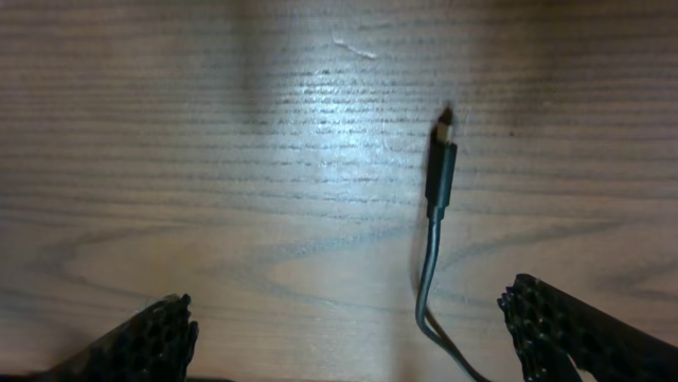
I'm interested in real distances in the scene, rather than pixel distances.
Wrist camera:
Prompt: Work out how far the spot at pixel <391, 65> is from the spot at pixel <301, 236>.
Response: About 8.8 cm apart.

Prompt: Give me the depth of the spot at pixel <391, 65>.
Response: The depth is 10.6 cm.

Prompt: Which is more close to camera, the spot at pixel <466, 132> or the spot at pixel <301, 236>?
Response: That would be the spot at pixel <466, 132>.

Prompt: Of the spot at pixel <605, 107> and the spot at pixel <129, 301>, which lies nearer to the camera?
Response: Looks like the spot at pixel <605, 107>.

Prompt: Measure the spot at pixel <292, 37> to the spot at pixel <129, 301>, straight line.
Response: They're about 19.7 cm apart.

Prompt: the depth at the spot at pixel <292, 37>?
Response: About 10.3 cm.

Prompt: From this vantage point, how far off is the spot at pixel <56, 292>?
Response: 21.1 cm from the camera.

